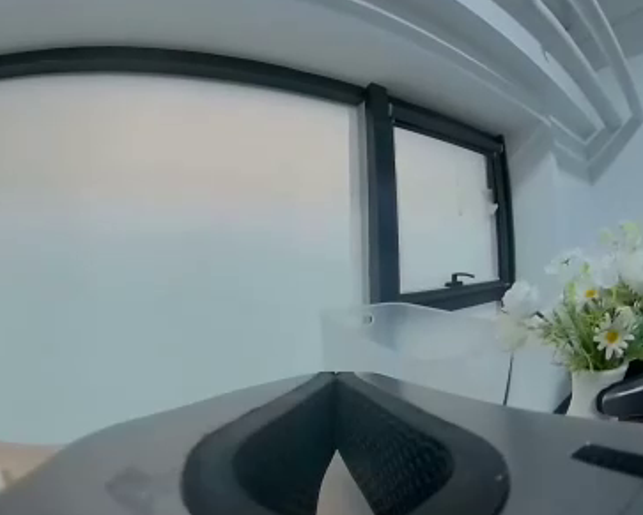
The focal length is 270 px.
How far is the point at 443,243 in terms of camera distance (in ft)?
3.707

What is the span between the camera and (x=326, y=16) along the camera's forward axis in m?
0.585

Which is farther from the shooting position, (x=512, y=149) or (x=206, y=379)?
(x=512, y=149)

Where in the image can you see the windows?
[147,253]

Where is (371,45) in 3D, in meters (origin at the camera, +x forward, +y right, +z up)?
(0.697, 0.154, 0.672)

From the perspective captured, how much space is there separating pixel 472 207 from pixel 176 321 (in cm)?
134.7

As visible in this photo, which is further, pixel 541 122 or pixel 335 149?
pixel 541 122

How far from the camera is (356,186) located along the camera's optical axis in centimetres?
99.4

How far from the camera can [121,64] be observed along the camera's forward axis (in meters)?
0.607

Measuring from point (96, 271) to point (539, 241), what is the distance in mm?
1867

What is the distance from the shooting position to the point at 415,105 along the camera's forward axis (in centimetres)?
101.8

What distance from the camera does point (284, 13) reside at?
0.565m

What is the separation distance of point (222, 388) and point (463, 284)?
3.613ft

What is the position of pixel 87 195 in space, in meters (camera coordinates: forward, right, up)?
(0.625, -0.679, 0.172)

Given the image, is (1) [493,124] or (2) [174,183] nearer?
(2) [174,183]

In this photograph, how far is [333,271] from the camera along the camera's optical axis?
0.945 m

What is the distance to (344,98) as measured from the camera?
0.932 meters

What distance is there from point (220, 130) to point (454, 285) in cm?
114.3
